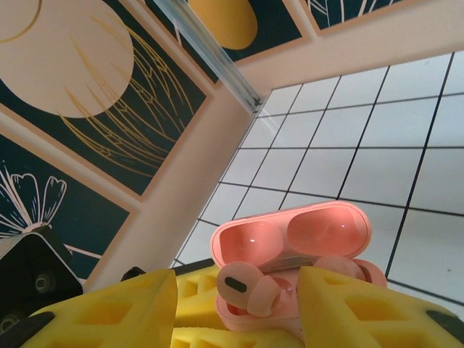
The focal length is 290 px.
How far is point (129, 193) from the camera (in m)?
0.629
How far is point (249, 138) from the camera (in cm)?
71.1
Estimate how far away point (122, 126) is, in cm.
61.3
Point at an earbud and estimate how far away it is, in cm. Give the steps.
Pixel: (250, 290)
Edge pixels: (218, 273), (277, 301)
Size in pixels = sqrt((277 - 218)^2 + (301 - 273)^2) = 65 px
Real size ≈ 2.3 cm
Depth = focal length * real size / size in pixels = 290 * 2.3 / 65 = 10.3 cm
